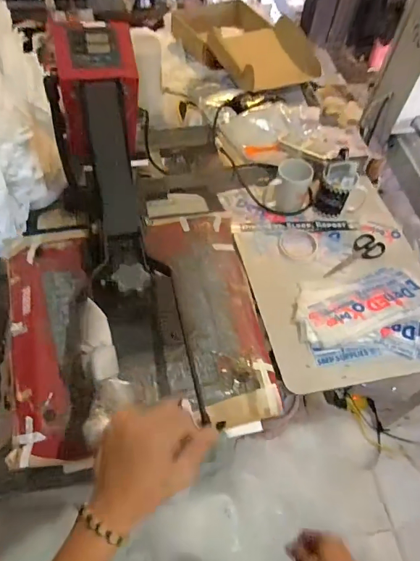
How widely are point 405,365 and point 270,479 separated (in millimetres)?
730

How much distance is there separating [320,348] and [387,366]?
136mm

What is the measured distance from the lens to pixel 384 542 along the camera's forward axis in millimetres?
1238

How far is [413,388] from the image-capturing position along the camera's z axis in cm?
120.4

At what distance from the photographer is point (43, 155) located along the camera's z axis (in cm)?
91.0

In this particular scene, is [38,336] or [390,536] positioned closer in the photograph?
[38,336]

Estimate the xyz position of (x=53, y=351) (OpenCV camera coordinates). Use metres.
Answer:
(-0.235, 0.109, 0.594)

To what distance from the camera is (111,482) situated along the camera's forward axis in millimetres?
368

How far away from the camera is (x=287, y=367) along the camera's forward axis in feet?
2.564

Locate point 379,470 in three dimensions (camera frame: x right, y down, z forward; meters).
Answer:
(0.572, 0.651, 1.354)

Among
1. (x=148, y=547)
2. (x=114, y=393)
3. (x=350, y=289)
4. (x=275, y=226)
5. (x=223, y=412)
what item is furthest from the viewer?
(x=148, y=547)

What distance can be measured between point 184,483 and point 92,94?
59.4 cm

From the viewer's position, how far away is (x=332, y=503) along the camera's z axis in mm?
1293

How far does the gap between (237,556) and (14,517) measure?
0.720 metres

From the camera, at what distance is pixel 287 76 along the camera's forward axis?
1356 mm

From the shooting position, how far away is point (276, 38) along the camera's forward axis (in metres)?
1.354

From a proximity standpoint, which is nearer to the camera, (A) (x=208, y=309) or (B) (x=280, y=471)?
(A) (x=208, y=309)

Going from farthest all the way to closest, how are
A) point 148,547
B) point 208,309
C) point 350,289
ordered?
1. point 148,547
2. point 350,289
3. point 208,309

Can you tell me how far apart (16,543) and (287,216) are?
4.240ft

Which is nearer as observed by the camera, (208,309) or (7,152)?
(208,309)

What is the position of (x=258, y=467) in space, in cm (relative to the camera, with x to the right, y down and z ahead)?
(16.3, 63.2, 131.7)

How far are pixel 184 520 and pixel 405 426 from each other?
87.7 centimetres

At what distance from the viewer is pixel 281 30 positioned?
1.345m
